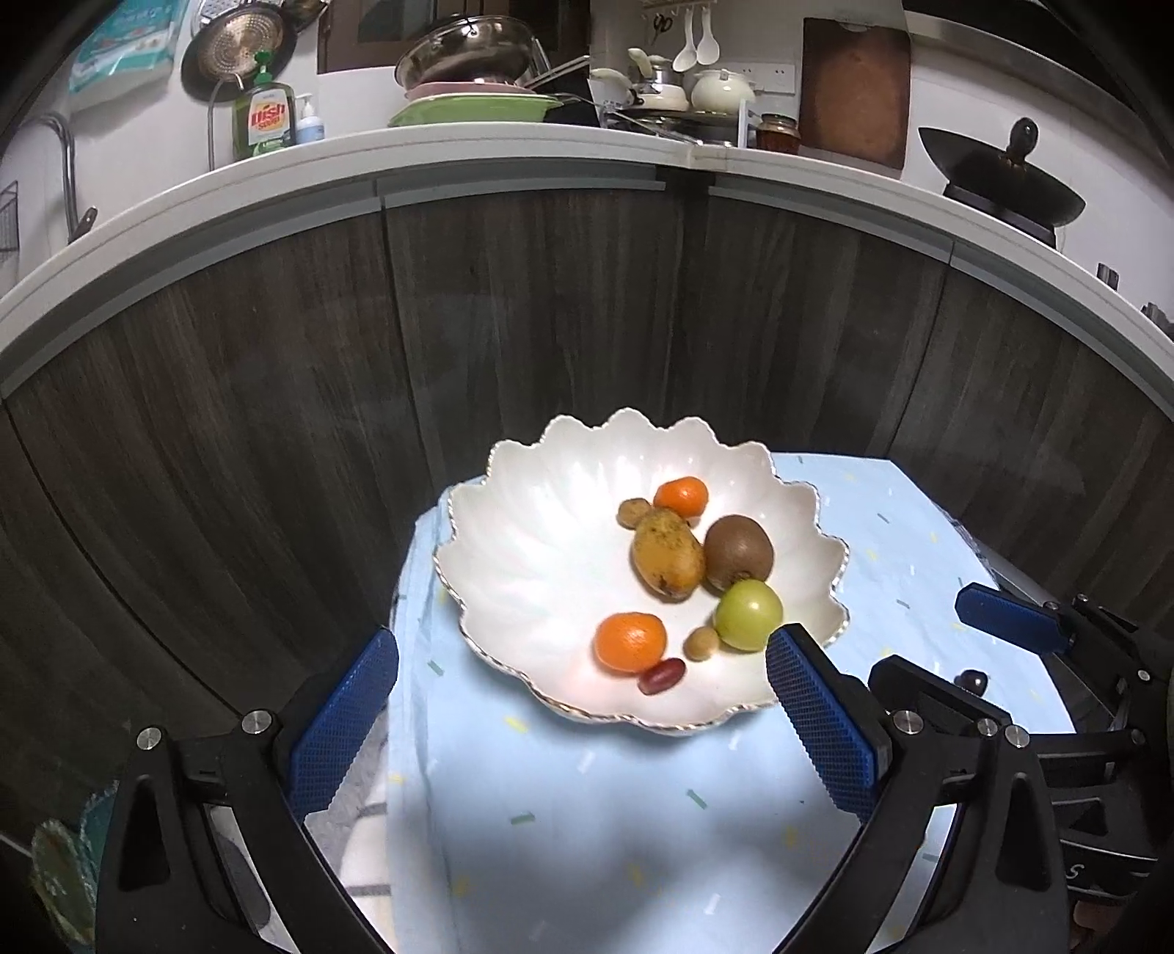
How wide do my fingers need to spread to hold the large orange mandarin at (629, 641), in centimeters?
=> 4.5cm
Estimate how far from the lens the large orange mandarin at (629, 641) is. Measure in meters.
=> 0.258m
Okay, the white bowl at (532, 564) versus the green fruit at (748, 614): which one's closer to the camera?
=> The green fruit
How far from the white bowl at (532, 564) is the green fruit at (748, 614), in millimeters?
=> 165mm
